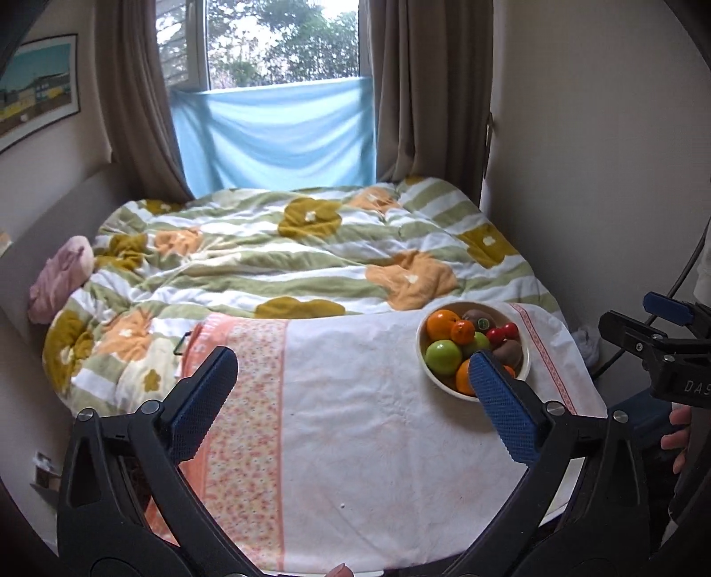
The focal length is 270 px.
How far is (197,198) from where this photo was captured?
1.327 metres

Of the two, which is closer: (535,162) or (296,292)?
(296,292)

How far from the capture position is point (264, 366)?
1.323 ft

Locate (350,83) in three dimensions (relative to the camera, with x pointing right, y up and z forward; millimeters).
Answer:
(-21, 1001, 1207)

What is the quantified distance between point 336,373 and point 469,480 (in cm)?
25.5

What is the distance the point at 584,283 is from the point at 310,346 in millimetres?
969

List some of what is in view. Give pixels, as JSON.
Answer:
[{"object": "orange", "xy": [463, 377]}]

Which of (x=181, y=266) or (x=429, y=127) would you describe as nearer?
(x=181, y=266)

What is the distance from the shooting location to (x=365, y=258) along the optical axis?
35.57 inches

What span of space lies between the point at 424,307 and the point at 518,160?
2.942 feet

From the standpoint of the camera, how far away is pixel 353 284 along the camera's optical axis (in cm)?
79.6

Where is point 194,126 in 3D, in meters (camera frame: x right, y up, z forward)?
(-0.919, 0.831, 1.214)

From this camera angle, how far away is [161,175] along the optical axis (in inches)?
46.74

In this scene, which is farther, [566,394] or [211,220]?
[211,220]

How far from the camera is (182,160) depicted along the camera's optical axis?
4.305ft

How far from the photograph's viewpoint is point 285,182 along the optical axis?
149.4cm

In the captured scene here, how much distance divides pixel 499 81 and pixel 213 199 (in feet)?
5.297

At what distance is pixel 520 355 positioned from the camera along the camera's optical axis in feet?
1.199
